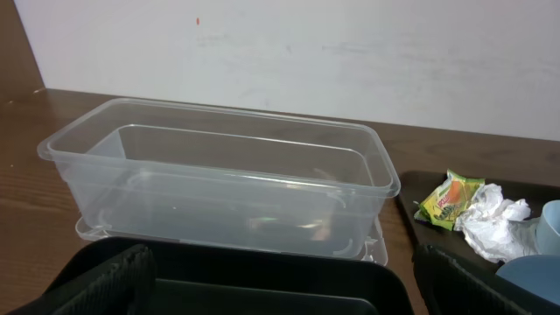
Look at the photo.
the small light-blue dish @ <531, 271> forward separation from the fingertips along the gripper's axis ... 4.4 inches.
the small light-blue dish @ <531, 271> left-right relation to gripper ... Right.
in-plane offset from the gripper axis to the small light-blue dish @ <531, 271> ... Right: 8.8 inches, down: 5.1 inches.
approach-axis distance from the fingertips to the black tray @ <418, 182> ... 11.4 inches.
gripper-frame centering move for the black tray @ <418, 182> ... Right: 7.9 inches, down: 5.7 inches.
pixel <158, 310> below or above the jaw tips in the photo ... Below.
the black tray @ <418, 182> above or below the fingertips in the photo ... Above.
